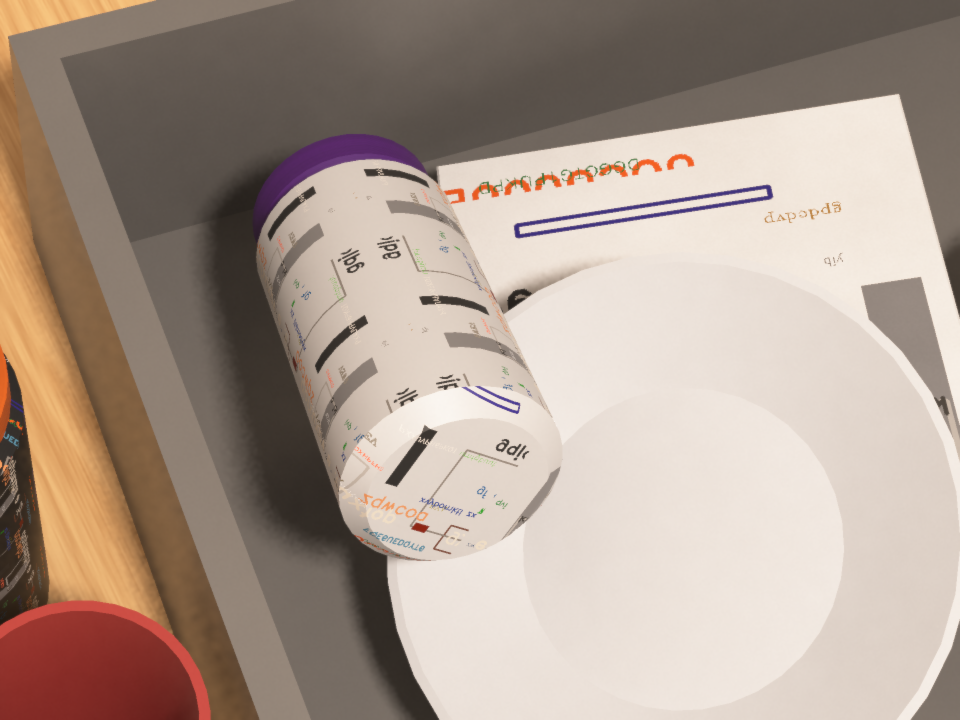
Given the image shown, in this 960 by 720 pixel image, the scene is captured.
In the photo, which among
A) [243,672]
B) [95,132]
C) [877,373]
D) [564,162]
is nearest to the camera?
[243,672]

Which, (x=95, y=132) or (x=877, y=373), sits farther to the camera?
(x=95, y=132)

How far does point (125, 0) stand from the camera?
820 mm

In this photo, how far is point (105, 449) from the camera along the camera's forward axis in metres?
0.729

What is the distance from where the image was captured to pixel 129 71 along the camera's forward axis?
0.678 meters

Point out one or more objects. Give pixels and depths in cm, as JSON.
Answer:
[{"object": "jar", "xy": [401, 352], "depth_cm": 57.8}]

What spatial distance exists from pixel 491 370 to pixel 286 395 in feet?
0.601

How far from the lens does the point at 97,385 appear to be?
70.3 cm

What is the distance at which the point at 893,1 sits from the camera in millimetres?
829

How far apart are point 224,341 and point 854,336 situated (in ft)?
0.765

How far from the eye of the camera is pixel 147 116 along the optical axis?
27.68 inches

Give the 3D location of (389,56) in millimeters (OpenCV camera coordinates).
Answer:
(-31, -102, 727)

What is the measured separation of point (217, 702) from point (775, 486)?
17.8 cm

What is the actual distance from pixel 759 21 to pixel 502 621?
0.273 m

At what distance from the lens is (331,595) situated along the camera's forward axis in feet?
2.331

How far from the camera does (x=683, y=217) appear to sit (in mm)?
728

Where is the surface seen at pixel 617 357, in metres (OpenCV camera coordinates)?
(0.042, -0.001, 0.659)

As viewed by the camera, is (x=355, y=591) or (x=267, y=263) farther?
(x=355, y=591)
